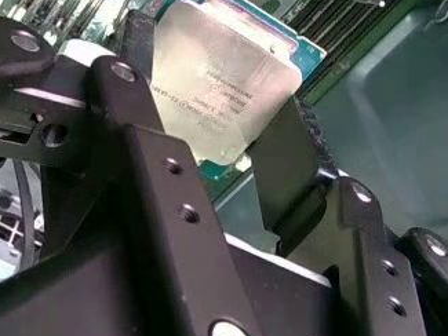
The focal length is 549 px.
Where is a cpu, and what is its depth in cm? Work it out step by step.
Location: (227, 85)
Endpoints: (153, 35), (275, 114)
Size in pixels = √((275 - 153)² + (114 - 35)²) = 145 px
Actual size ≈ 4.3 cm
Depth = focal length × actual size / size in pixels = 549 × 4.3 / 145 = 16.3 cm
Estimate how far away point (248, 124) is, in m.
0.16
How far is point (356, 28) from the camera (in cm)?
29.8
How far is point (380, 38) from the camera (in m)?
0.30
